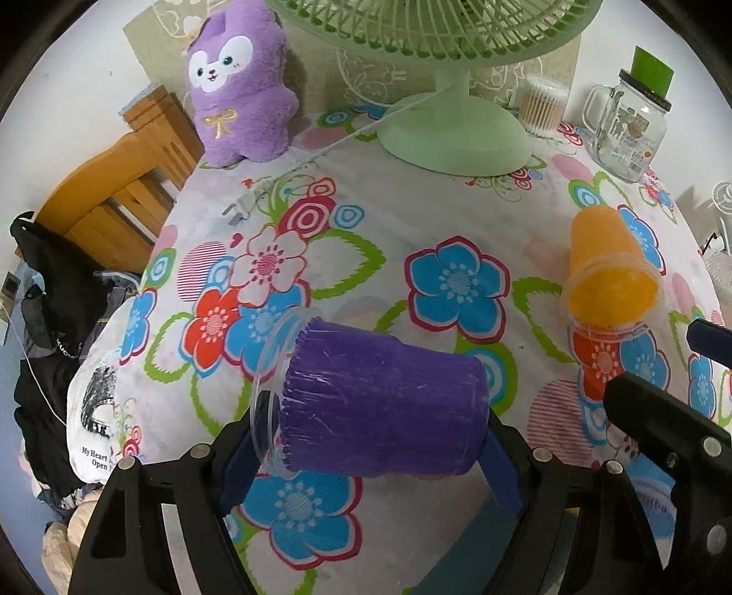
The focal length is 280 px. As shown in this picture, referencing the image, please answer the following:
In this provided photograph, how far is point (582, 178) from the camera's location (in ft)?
0.708

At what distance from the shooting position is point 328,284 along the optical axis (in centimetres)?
20.1

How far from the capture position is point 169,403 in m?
0.181

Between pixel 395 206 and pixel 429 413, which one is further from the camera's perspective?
pixel 395 206

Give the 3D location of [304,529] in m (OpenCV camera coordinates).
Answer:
(-0.041, 0.133, 0.138)

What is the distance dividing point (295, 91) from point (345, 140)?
5.13 inches

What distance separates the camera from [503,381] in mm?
158

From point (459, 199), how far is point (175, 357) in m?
0.278

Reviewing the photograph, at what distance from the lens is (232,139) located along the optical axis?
0.243 metres

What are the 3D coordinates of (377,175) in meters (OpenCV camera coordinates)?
(0.008, -0.136, 0.242)

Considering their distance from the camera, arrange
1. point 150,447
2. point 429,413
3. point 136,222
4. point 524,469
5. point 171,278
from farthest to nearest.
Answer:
point 136,222, point 171,278, point 150,447, point 429,413, point 524,469

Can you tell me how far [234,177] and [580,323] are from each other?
0.378 m

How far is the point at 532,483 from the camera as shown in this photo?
0.063 m

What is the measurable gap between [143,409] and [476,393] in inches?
10.26

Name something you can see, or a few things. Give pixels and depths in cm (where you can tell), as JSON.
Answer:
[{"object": "purple plush toy", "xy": [243, 105], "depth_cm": 21.3}, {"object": "wooden chair", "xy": [115, 192]}, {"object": "purple cup", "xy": [380, 403], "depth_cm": 8.8}, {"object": "flowered tablecloth", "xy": [320, 220], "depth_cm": 22.7}]

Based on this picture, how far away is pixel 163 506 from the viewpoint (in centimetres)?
14.7

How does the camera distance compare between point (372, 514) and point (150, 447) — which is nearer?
point (372, 514)

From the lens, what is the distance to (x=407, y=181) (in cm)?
23.3
